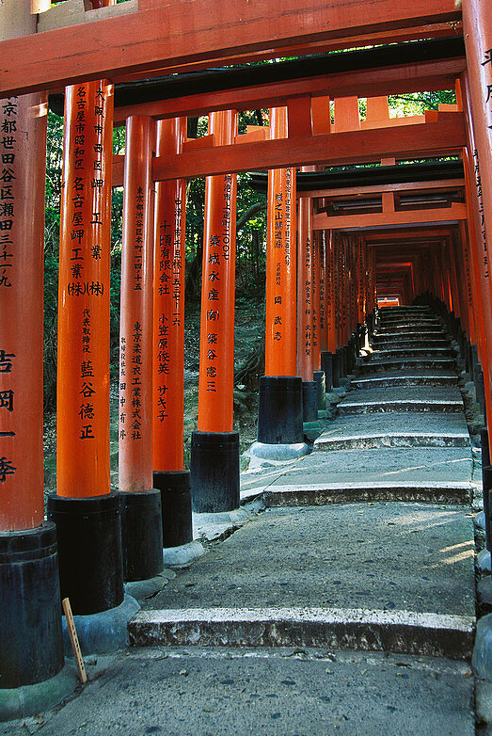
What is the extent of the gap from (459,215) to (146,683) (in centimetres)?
858

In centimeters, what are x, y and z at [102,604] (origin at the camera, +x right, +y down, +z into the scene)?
(-83, 138, 373)

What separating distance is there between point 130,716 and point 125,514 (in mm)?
1594

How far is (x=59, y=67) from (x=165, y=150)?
289 cm

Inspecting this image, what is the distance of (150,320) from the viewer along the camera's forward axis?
471cm

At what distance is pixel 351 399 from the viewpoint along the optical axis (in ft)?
37.6

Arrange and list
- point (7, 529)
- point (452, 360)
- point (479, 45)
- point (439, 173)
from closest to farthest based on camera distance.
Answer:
point (479, 45) < point (7, 529) < point (439, 173) < point (452, 360)

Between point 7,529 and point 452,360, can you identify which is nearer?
point 7,529

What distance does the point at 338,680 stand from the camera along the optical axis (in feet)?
10.1

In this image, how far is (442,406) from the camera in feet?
31.1

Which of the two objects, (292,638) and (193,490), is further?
(193,490)

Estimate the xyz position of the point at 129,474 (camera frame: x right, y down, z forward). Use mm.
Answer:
(-816, 748, 4466)

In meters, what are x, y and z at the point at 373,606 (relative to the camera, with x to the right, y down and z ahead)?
(0.72, 1.34, 3.53)

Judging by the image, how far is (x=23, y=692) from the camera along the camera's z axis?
3101 mm

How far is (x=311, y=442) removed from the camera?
9.60 metres

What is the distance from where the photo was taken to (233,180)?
6.48 meters

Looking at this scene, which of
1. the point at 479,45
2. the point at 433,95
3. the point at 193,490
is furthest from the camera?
the point at 433,95

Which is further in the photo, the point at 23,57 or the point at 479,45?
the point at 23,57

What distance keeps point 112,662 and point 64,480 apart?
3.42 feet

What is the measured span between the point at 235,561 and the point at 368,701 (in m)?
1.98

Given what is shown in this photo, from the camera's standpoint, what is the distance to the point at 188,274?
20.7 metres

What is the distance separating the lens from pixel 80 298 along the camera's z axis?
3776mm

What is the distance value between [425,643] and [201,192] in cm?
1753
